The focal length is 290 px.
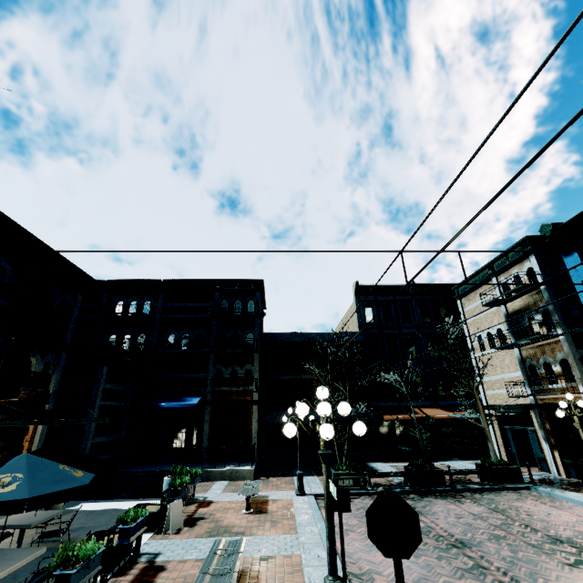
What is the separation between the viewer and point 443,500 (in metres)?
11.6

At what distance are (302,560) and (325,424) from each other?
4.78m

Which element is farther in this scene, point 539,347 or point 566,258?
point 539,347

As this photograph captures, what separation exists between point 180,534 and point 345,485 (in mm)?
6822

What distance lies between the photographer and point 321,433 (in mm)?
4668

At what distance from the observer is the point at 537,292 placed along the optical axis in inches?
617

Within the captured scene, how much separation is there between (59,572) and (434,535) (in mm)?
9147

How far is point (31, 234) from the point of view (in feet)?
36.6

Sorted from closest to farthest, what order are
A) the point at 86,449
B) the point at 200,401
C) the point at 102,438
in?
the point at 86,449 → the point at 102,438 → the point at 200,401

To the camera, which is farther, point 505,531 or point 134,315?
point 134,315

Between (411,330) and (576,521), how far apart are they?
16.0 m

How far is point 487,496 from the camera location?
39.7ft

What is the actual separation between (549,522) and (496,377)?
425 inches

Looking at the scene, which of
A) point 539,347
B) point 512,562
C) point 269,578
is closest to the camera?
point 269,578

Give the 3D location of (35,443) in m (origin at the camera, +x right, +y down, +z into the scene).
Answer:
(-10.28, 6.08, 11.69)

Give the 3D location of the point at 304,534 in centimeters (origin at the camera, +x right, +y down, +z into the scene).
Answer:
(38, 699, 839)

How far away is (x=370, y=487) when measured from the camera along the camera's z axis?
41.7 ft

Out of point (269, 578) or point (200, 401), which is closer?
point (269, 578)

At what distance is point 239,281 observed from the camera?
2186 cm

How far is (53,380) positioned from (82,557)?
10.3 metres

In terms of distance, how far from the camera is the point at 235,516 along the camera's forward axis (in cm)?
1000

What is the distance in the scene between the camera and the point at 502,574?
643 centimetres

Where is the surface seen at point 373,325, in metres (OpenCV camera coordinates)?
(7.03, 2.91, 24.86)
